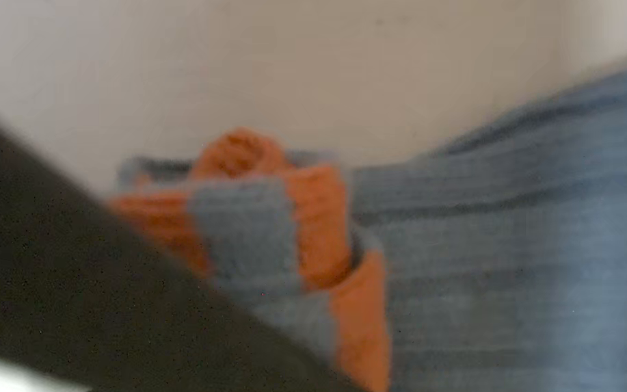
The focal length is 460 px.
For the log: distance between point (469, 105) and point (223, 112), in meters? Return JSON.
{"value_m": 0.043}

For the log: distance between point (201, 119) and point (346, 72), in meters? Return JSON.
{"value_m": 0.029}

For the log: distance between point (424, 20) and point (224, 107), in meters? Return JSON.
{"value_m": 0.037}

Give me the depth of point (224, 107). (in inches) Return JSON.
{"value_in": 3.5}

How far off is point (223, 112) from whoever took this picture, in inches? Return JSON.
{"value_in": 3.5}

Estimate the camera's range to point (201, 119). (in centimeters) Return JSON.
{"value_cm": 8.9}

